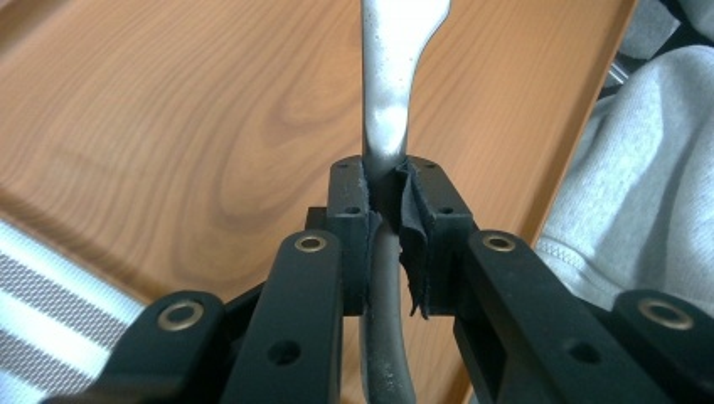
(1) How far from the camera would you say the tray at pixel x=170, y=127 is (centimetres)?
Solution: 17.0cm
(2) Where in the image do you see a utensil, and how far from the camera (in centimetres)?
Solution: x=388, y=101, 10.1cm
